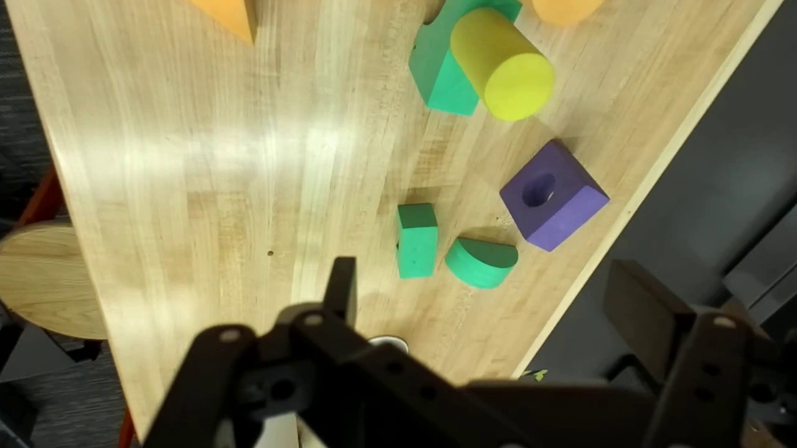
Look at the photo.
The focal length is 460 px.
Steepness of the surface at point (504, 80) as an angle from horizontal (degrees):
5
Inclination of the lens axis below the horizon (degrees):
48
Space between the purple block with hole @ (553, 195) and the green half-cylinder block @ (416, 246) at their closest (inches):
3
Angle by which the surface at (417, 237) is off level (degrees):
2
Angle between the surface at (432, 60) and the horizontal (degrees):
90
